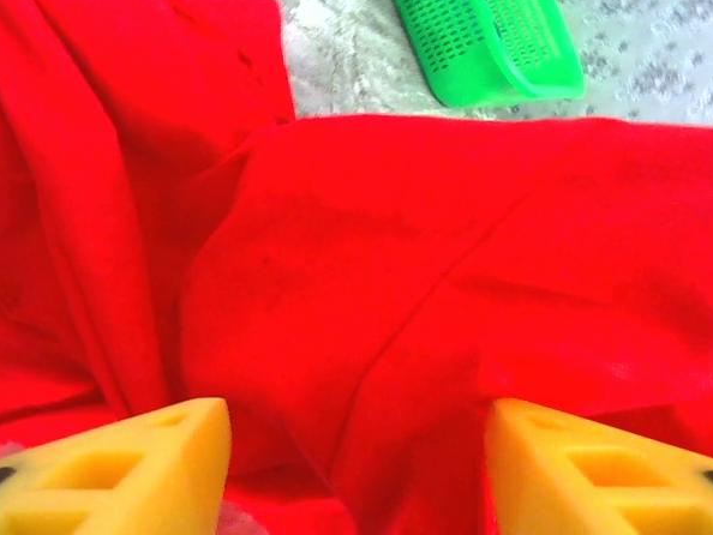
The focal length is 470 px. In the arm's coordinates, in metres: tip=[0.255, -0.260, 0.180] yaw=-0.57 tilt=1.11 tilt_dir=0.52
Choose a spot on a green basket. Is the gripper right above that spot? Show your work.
Green basket: at (487, 25)
Going straight down, the gripper lands at: (107, 454)
Offset right in the picture ≈ 0.212 m
Offset up in the picture ≈ 0.355 m
Picture right, in the arm's axes = (cos(yaw), sin(yaw)) = (cos(-0.57), sin(-0.57)) = (0.842, -0.540)
Picture up, in the arm's axes = (-sin(yaw), cos(yaw)) = (0.540, 0.842)
Move = offset right · picture right + offset up · picture up = 0.212 · (0.842, -0.540) + 0.355 · (0.540, 0.842) = (0.370, 0.184) m
New position = tip + move = (0.255, -0.260) + (0.370, 0.184) = (0.625, -0.076) m
Distance to move = √(0.370² + 0.184²) = 0.413 m
Lined up (within 0.02 m)? 0.413 ≥ 0.02, so no
